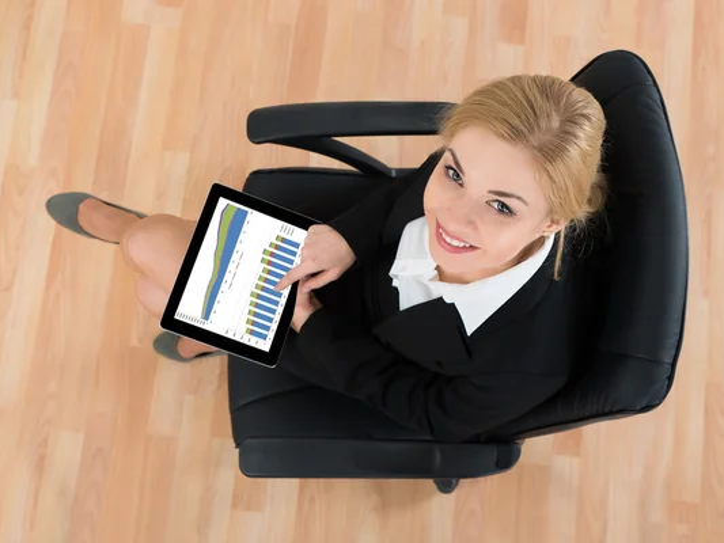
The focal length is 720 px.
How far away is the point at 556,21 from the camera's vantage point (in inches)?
84.6

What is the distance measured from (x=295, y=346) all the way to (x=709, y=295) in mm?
1280

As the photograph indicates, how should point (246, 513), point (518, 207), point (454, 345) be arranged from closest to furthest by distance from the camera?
point (518, 207)
point (454, 345)
point (246, 513)

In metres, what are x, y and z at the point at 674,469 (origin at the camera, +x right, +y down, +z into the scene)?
(0.84, 0.53, 1.92)

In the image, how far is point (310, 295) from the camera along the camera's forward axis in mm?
1399

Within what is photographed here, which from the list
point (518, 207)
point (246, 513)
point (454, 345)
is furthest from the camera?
point (246, 513)

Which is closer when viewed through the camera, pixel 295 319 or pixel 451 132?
pixel 451 132

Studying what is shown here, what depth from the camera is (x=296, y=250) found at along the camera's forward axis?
4.50ft

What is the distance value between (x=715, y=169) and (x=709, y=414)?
2.31 ft

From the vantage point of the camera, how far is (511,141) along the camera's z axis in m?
0.96

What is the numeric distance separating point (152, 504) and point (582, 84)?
1.46 meters

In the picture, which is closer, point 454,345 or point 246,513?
point 454,345

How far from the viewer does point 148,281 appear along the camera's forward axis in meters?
1.58

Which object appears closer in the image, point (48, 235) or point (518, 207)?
point (518, 207)

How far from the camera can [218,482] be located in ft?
6.17

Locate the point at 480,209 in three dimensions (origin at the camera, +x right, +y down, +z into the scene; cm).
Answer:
(17, -9, 101)

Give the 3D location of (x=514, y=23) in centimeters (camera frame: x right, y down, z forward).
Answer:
(46, -74, 215)

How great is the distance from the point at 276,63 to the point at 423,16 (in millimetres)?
458

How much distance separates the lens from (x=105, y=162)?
6.66 feet

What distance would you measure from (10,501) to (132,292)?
608 mm

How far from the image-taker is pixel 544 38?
7.03ft

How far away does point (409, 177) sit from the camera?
1387 millimetres

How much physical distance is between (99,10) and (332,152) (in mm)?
1116
